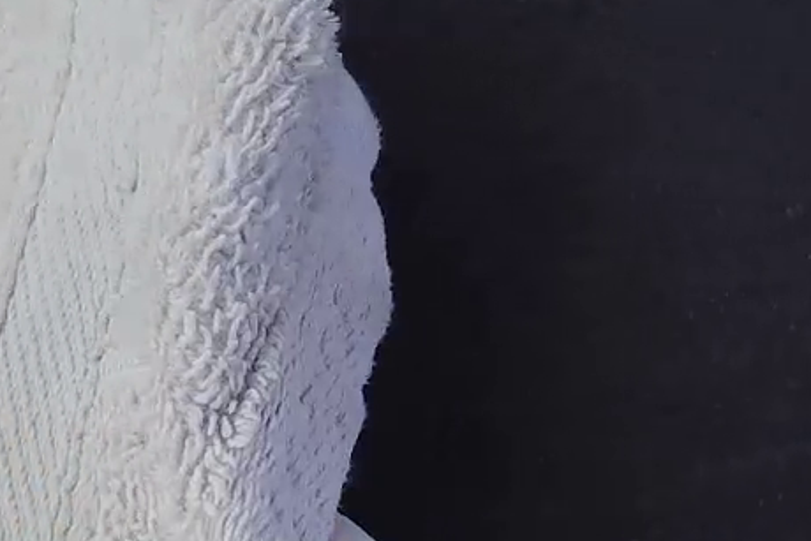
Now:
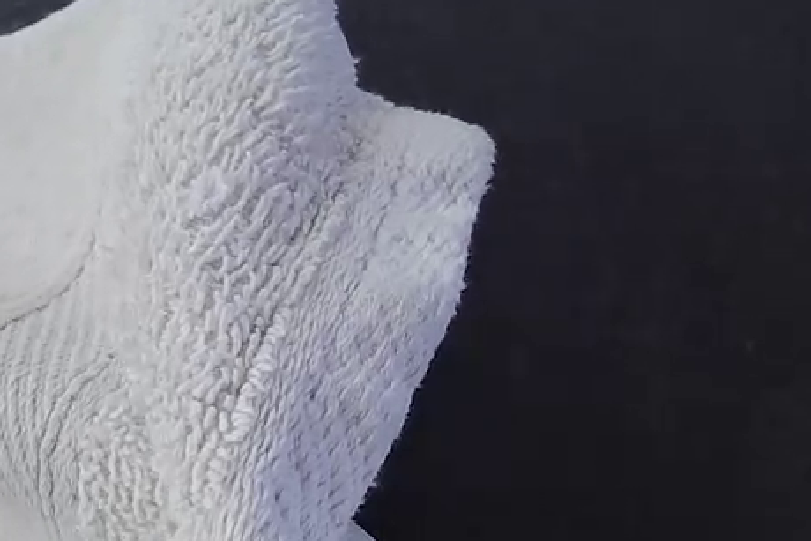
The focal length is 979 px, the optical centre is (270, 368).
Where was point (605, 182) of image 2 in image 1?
[612, 486]
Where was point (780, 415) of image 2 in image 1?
out of view
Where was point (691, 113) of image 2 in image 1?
[761, 330]
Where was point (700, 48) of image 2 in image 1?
[770, 195]
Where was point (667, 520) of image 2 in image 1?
out of view
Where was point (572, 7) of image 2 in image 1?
[546, 121]
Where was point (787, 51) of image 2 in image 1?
out of view
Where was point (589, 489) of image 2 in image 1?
out of view
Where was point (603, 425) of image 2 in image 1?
out of view
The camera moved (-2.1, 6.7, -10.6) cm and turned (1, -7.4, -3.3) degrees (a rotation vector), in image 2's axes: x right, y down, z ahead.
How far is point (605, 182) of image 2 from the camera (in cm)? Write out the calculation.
Match in image 1: (612, 486)
Lens distortion: too large to triangulate
Depth ≈ 22.3 cm
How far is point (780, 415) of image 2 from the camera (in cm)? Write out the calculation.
Match in image 1: out of view, so can't triangulate
Depth ≈ 19.6 cm
